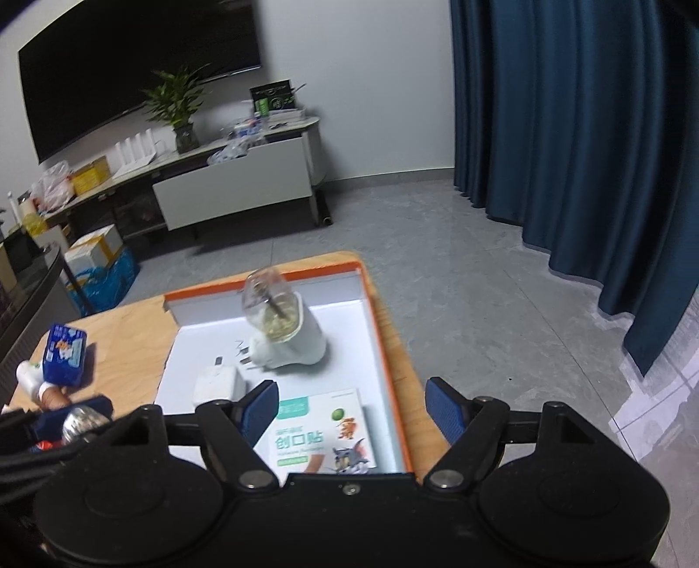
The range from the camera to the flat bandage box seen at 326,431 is 21.0 centimetres.
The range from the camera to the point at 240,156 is 106.7 centimetres.
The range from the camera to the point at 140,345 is 34.6 centimetres.
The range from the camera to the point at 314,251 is 124.2 centimetres.
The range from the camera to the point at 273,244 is 132.2 centimetres.
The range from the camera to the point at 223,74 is 112.5 centimetres.
